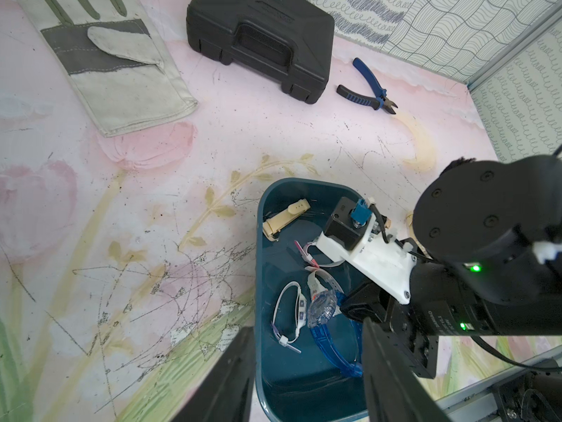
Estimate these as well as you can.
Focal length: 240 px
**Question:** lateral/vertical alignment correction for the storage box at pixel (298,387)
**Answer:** left 13 mm / down 213 mm

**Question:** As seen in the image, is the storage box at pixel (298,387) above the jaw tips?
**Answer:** no

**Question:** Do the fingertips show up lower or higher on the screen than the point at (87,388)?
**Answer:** higher

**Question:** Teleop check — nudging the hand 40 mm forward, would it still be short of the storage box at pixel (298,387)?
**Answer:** yes

